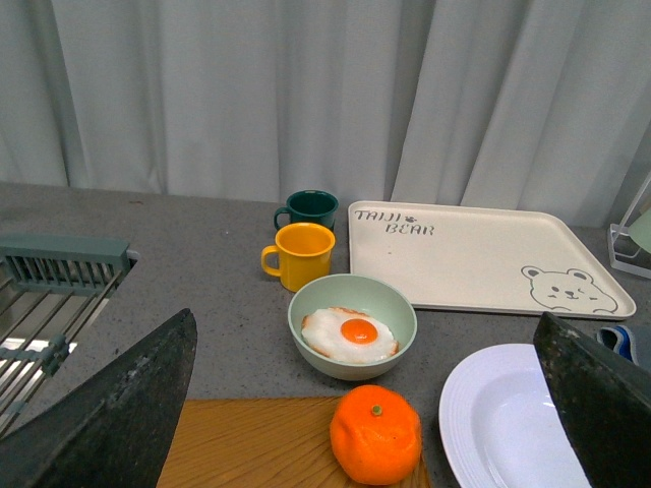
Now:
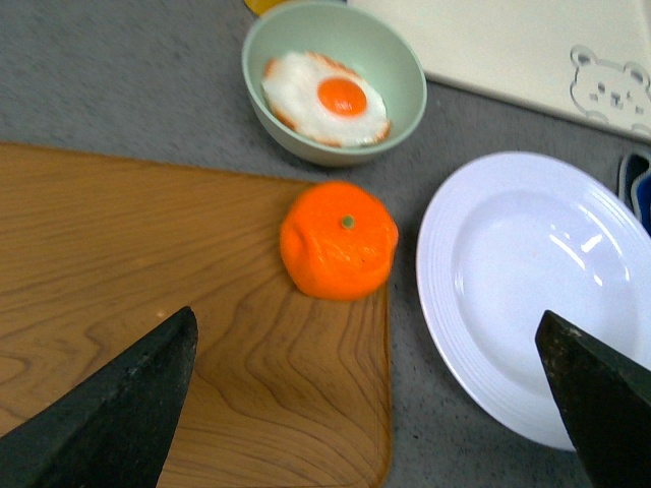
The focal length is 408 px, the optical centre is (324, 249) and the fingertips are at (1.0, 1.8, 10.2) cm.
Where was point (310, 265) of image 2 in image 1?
[356, 449]
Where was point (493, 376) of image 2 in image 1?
out of view
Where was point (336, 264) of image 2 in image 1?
[375, 444]
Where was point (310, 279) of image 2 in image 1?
[358, 461]
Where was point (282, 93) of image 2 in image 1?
[316, 336]
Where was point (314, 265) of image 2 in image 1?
[359, 448]
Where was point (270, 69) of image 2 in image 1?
[305, 323]
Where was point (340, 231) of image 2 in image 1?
[373, 418]
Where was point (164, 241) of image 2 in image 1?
[242, 457]
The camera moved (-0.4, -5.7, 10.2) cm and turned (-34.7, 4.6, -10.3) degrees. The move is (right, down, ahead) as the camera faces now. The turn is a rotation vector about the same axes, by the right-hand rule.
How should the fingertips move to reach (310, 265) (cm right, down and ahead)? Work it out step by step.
In image 1: (356, 449)
Lens distortion: small
Without the rotation = (356, 449) rotated by (34.7, -4.6, 10.3) degrees = (310, 188)
Parallax in y = 188 − 265 = -77 px
Pixels from centre = 188 − 249 = -61 px
Depth = (focal length × move down − pixels from centre × move ahead) / parallax = (408 × (-5.7) − (-61) × 10.2) / (-77) = (-2325.6 − (-622.2)) / (-77) = -1703.4 / (-77) = 22.1 cm
Right of the camera = (x − centre x) × depth / focal length = (310 − 324) × 22.1 / 408 = -0.8 cm
Down from the camera = (y − centre y) × depth / focal length = (265 − 249) × 22.1 / 408 = 0.9 cm
Offset = (right, down, depth) − fingertips = (-0.8, 0.9, 22.1) − (1.0, 1.8, 10.2) = (-1.8, -0.9, 11.9) cm
Between the fingers? no
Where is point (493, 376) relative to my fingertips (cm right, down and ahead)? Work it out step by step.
In image 1: out of view, so can't triangulate
Estimated depth ≈ 26.3 cm
Right of the camera ≈ 11.0 cm
Down from the camera ≈ 8.3 cm
Offset = (right, down, depth) − fingertips = (11.0, 8.3, 26.3) − (1.0, 1.8, 10.2) = (10.0, 6.5, 16.1) cm
Between the fingers? no
